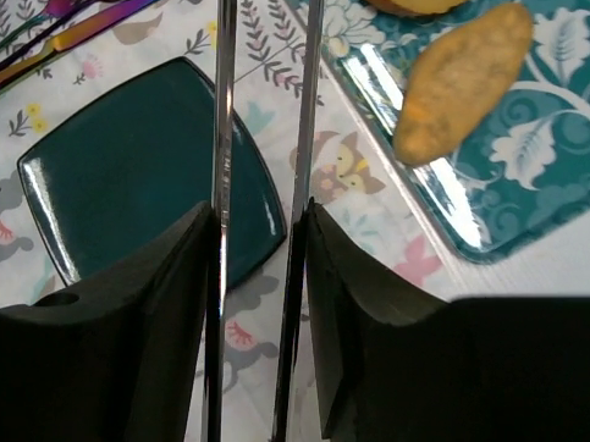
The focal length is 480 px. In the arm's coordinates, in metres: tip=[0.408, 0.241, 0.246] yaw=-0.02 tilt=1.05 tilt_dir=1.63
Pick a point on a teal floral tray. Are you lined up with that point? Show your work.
Teal floral tray: pixel (582, 121)
Spot straight below the gripper: (312, 226)
Gap right in the picture ~ 0.198 m
Gap up in the picture ~ 0.076 m
Picture right, in the arm's axes = (cos(yaw), sin(yaw)) = (cos(-0.02), sin(-0.02)) = (1.000, -0.020)
Picture up, in the arm's axes = (-sin(yaw), cos(yaw)) = (0.020, 1.000)
Move = gap right * picture right + gap up * picture up = 0.198 * (1.000, -0.020) + 0.076 * (0.020, 1.000) = (0.200, 0.072) m
New position = tip + move = (0.408, 0.241) + (0.200, 0.072) = (0.608, 0.313) m
Distance to move = sqrt(0.200**2 + 0.072**2) = 0.213 m
Lined up (within 0.02 m)? 0.213 >= 0.02, so no
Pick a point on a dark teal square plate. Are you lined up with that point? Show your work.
Dark teal square plate: pixel (123, 167)
Spot straight below the gripper: (312, 226)
Gap right in the picture ~ -0.152 m
Gap up in the picture ~ 0.046 m
Picture right, in the arm's axes = (cos(yaw), sin(yaw)) = (cos(-0.02), sin(-0.02)) = (1.000, -0.020)
Picture up, in the arm's axes = (-sin(yaw), cos(yaw)) = (0.020, 1.000)
Move = gap right * picture right + gap up * picture up = -0.152 * (1.000, -0.020) + 0.046 * (0.020, 1.000) = (-0.151, 0.049) m
New position = tip + move = (0.408, 0.241) + (-0.151, 0.049) = (0.257, 0.290) m
Distance to move = sqrt((-0.151)**2 + 0.049**2) = 0.159 m
Lined up (within 0.02 m)? 0.159 >= 0.02, so no
